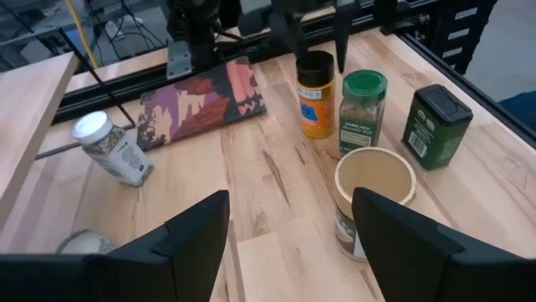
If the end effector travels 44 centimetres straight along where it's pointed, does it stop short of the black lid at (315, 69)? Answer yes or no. No
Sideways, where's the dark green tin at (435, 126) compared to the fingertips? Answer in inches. 6.3 inches right
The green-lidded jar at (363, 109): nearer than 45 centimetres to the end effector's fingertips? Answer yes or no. Yes
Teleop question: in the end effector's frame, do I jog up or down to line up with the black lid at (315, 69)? Up
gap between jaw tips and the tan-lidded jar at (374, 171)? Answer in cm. 12.7 centimetres
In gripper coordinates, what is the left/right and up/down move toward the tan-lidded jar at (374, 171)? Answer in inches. 2.8 inches right, then 1.2 inches down
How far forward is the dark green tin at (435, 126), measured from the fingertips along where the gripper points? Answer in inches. 6.9 inches
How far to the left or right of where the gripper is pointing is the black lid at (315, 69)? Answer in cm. 3.9 centimetres right
